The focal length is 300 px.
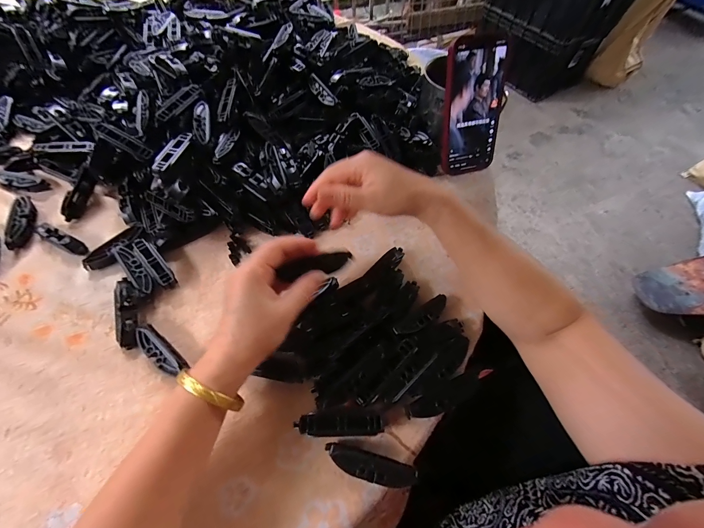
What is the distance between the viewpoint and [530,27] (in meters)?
1.194

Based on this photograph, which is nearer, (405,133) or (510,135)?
(405,133)

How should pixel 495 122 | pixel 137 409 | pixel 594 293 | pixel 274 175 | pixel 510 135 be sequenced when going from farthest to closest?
pixel 510 135 > pixel 594 293 > pixel 495 122 > pixel 274 175 > pixel 137 409

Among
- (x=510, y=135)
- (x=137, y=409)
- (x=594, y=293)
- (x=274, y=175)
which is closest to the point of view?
(x=137, y=409)

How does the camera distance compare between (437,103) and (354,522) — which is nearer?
(354,522)

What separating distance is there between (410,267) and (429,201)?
10.1 cm

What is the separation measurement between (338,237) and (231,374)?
0.209 meters

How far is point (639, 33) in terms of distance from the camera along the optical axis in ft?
3.220

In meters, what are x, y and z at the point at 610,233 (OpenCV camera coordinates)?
(1.098, -0.129, 1.288)

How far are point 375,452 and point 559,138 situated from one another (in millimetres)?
1531

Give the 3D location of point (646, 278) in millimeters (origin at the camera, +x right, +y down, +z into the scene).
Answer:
(1074, 52, 1106)

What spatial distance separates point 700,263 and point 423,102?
52.70 inches

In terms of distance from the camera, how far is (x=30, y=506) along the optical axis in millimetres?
253

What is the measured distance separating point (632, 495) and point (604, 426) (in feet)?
0.235

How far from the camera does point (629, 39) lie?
1022mm

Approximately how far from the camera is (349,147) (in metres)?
0.423

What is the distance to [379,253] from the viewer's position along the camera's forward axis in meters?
0.377

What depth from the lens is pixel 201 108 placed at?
0.386 m

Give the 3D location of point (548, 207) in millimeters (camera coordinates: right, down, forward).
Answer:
(827, -239, 1273)

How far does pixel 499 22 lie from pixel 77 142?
1.615 meters

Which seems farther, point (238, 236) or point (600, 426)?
point (238, 236)

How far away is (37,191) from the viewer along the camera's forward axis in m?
0.419

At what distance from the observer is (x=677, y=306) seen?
3.533ft
